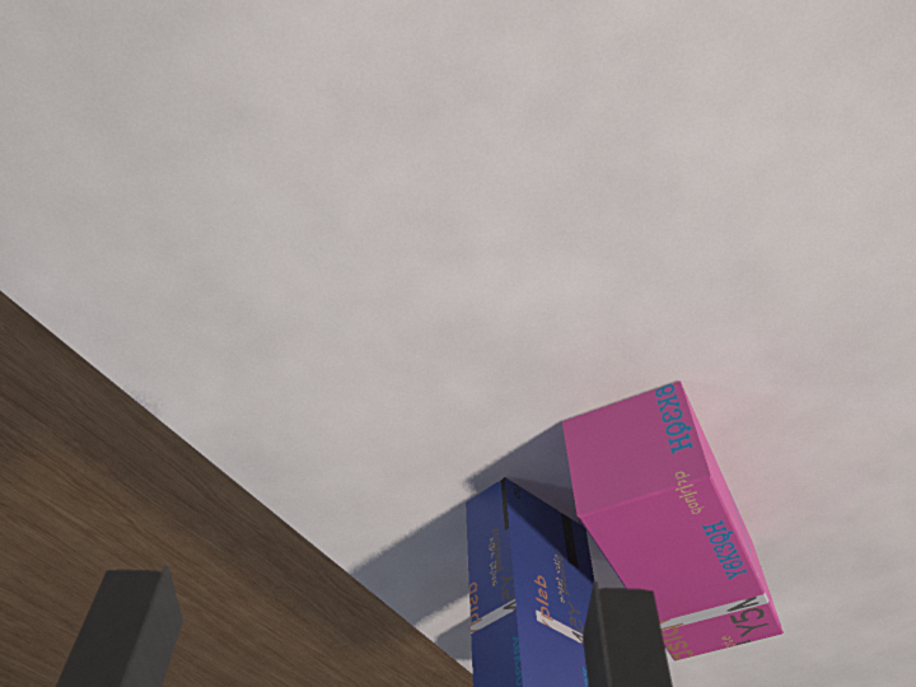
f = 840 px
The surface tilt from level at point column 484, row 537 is 90°.
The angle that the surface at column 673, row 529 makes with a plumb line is 90°.
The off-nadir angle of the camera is 42°.
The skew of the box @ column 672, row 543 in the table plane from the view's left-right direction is 64°.
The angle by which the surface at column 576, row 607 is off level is 90°.
